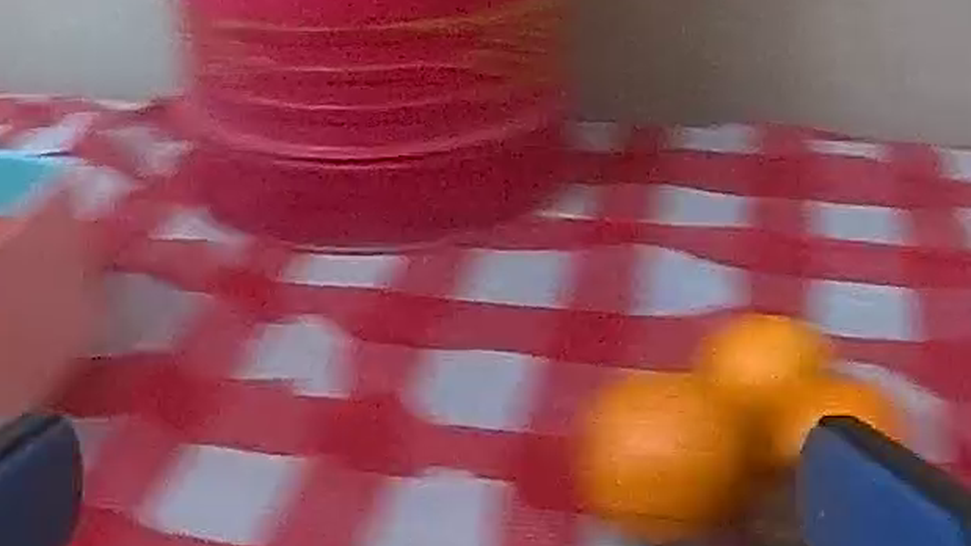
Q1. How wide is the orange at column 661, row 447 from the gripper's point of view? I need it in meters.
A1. Approximately 0.04 m.

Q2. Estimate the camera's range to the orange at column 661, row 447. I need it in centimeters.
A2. 23 cm from the camera.

